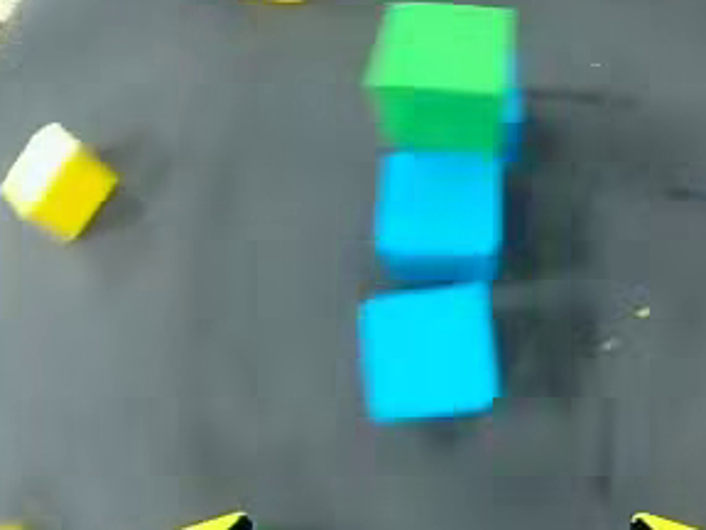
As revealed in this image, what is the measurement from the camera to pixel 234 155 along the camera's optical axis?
191 mm

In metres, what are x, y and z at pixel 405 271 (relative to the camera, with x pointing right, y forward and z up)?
(0.015, 0.146, -0.002)

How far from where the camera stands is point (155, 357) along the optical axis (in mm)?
172

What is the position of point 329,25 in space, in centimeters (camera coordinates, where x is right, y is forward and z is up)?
(-1.4, 20.6, 10.2)

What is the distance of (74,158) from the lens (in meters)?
0.176

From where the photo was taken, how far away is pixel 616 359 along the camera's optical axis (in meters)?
0.139

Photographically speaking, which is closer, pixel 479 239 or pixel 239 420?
pixel 479 239

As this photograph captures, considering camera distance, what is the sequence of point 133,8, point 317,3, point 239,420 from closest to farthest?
point 239,420 < point 317,3 < point 133,8

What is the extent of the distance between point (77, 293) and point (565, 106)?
19.8cm

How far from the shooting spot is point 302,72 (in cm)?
19.9

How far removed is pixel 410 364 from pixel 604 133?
0.364ft

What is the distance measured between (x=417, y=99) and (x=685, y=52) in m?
0.138

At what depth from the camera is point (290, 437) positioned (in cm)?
15.3

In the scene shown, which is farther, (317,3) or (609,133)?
(317,3)

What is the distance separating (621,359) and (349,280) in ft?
0.289

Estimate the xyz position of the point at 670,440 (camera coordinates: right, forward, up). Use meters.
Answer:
(0.094, 0.127, -0.051)

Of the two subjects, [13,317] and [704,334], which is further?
[13,317]

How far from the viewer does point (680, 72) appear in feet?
0.549

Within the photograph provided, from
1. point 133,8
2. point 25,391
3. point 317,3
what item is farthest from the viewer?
point 133,8

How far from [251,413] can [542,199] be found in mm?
116

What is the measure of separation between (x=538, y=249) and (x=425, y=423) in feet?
0.212

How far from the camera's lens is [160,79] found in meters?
0.217

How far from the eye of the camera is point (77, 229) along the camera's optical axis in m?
0.195
